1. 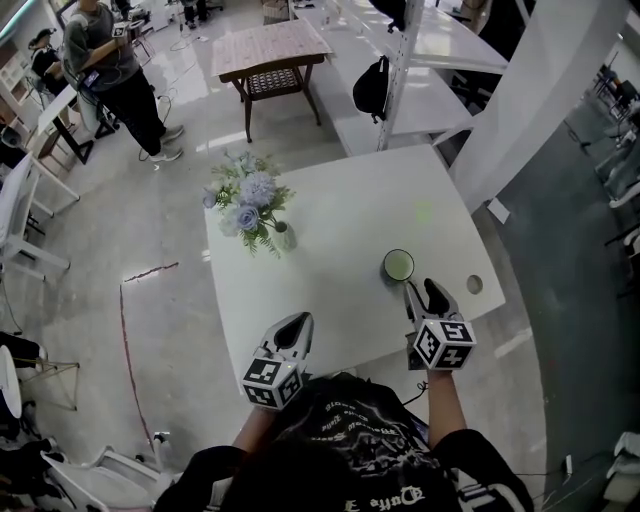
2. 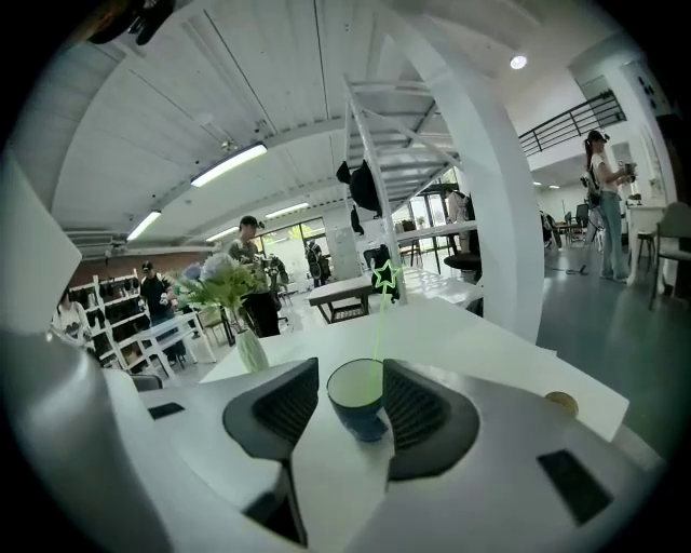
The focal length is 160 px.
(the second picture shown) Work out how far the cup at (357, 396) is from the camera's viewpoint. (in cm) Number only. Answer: 16.0
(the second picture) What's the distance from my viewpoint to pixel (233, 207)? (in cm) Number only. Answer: 409.6
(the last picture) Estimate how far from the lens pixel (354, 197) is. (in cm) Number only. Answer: 78.0
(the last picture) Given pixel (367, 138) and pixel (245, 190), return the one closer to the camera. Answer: pixel (367, 138)
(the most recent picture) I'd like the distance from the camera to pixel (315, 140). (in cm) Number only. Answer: 247.4
